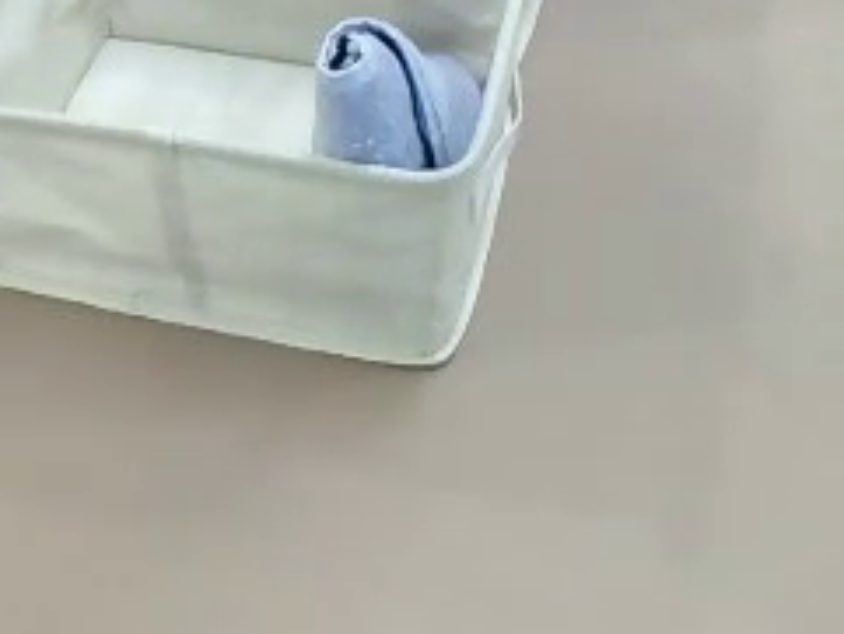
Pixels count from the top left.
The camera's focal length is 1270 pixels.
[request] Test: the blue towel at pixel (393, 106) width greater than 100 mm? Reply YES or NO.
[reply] NO.
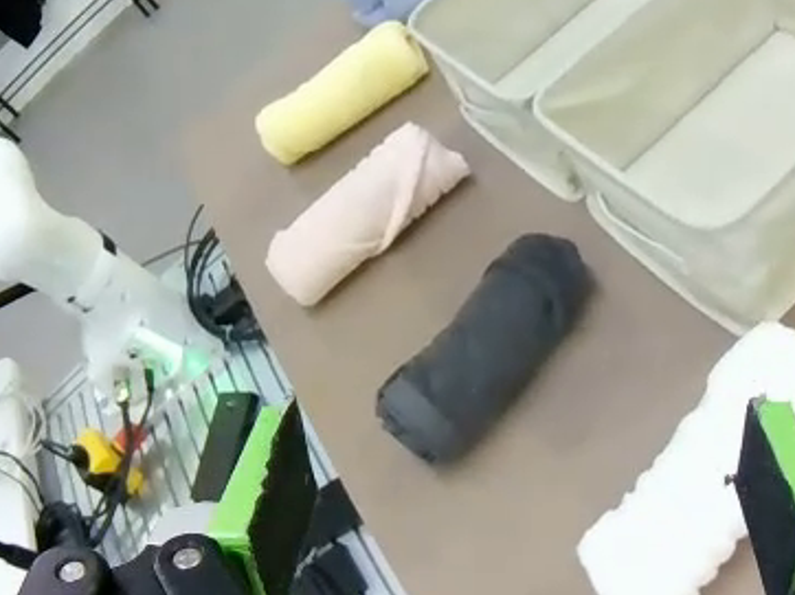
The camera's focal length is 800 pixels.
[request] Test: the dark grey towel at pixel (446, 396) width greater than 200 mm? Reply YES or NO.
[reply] NO.
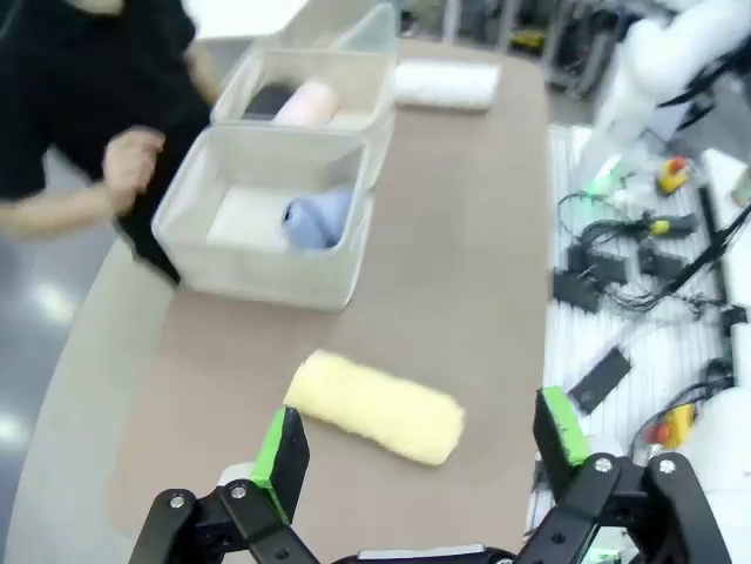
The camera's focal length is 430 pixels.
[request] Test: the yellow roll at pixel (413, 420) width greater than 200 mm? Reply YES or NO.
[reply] NO.
